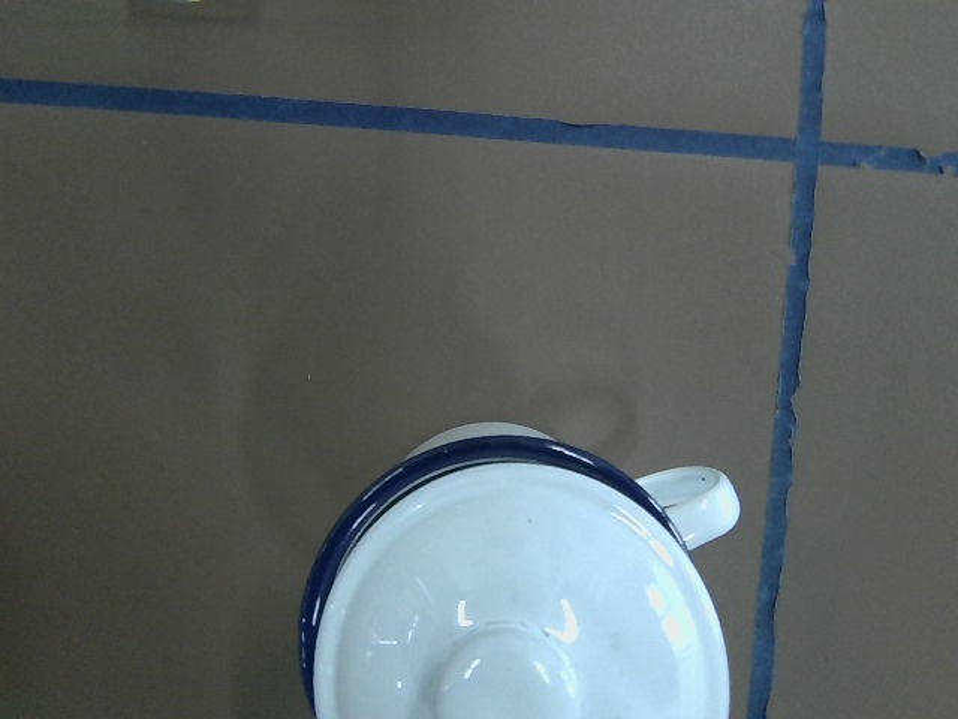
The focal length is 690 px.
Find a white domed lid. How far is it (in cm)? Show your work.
Location: (517, 599)
Edge pixels: (331, 590), (705, 590)
Span in pixels = 705 - 331 = 374 px
Real span ~ 8.9 cm
Distance = focal length * real span / span in pixels = 690 * 8.9 / 374 = 16.4 cm
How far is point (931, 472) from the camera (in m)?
0.294
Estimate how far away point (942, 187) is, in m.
0.290
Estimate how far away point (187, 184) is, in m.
0.285
